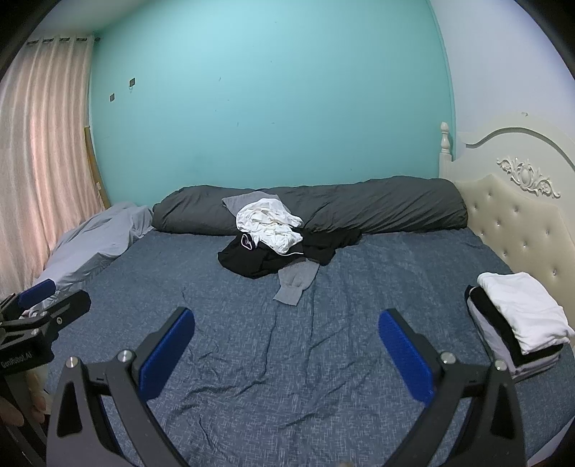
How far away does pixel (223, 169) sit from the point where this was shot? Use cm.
About 130.9 cm
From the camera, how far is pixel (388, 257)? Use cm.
About 83.2 cm
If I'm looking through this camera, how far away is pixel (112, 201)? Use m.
About 1.504 m
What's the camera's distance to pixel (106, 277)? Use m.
About 0.817 m
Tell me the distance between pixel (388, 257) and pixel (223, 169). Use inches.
About 43.0 in
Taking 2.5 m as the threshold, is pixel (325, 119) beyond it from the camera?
No
